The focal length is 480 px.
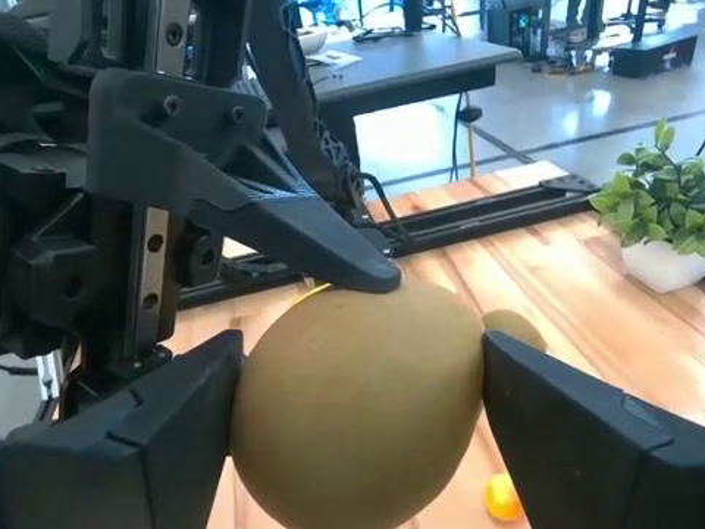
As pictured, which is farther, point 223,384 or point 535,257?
point 535,257

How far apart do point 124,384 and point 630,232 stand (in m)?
0.482

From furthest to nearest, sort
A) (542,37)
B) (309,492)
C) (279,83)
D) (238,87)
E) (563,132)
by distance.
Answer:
(542,37), (563,132), (279,83), (238,87), (309,492)

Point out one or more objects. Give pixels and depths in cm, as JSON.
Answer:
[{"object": "fruit", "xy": [357, 400], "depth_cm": 8.8}]

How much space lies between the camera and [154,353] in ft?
0.525

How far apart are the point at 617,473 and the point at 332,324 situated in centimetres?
5.3

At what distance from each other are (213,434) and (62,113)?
128 millimetres

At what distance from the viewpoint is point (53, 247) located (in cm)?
12.9

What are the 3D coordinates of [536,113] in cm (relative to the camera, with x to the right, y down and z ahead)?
(132.1, -108.4, 350.5)

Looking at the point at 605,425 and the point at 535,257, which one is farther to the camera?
the point at 535,257

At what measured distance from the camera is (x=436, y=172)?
109.22 inches

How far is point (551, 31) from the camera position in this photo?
434.9cm

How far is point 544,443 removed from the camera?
81 millimetres

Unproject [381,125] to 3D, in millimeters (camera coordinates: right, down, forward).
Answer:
(209, -1043, 3605)

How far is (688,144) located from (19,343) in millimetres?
3340

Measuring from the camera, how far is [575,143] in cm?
299.8

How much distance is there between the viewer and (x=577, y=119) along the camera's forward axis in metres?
3.284

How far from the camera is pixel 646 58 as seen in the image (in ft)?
12.242
